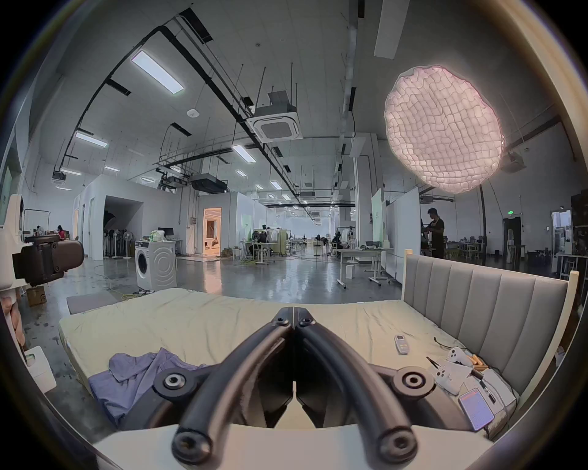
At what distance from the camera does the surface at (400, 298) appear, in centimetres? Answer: Approximately 232.5 centimetres.
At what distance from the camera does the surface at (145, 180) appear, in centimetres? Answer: Approximately 615.5 centimetres.
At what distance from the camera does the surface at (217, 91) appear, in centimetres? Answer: Approximately 232.0 centimetres.
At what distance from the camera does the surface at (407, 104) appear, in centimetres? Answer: Approximately 71.4 centimetres.
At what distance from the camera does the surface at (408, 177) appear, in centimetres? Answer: Approximately 671.8 centimetres.
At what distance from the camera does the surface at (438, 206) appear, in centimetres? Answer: Approximately 733.1 centimetres.
